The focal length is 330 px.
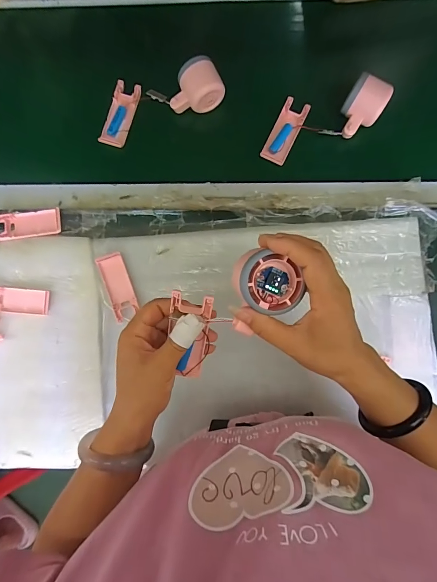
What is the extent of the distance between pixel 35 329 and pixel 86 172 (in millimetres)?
567

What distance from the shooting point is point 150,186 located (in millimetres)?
523

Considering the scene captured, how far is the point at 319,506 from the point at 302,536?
2.6 cm

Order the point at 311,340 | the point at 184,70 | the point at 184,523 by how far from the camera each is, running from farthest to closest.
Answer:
the point at 184,70 > the point at 311,340 > the point at 184,523

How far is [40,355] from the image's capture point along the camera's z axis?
50.3cm

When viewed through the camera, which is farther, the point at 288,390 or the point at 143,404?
the point at 288,390

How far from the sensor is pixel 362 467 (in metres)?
0.24

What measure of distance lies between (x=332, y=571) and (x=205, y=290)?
0.37 meters

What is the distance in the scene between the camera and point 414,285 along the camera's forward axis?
48.2cm

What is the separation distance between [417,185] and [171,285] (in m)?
0.39

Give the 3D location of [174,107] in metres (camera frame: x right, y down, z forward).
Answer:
(-0.068, -0.285, 0.508)

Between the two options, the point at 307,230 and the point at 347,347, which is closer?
the point at 347,347

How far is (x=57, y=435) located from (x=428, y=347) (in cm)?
57.3

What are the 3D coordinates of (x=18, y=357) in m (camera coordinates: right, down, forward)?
(-0.309, 0.103, 0.505)

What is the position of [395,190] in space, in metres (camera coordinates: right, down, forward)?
(0.264, -0.151, 0.489)

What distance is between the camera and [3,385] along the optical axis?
505mm

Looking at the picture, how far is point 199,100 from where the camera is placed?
19.28 inches

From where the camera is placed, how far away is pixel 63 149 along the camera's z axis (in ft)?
2.73

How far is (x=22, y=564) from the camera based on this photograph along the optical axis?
26.2cm

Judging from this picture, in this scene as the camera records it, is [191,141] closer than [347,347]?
No

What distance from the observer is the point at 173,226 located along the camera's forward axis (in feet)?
1.68

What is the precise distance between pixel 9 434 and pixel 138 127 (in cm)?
52.3

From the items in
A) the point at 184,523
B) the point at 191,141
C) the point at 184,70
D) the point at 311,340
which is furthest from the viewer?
the point at 191,141
